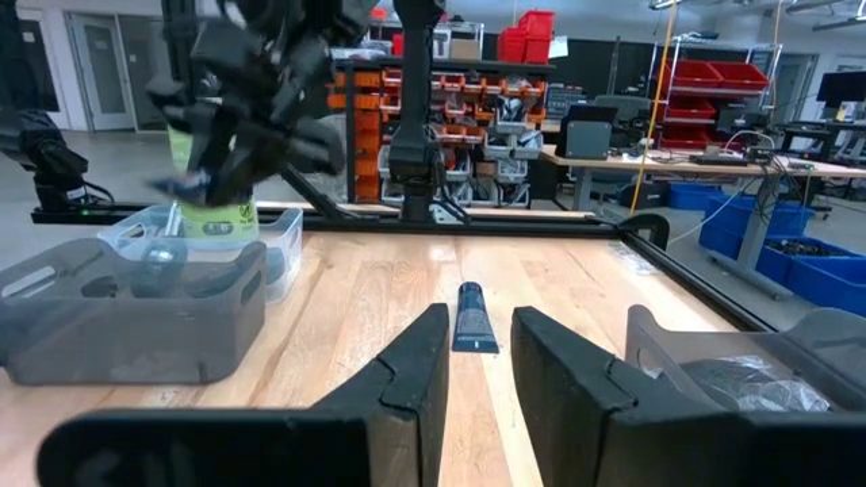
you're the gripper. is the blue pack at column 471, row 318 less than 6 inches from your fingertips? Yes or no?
no
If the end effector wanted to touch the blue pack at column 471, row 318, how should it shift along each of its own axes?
1.0 inches to the right, 6.8 inches down, 11.8 inches forward
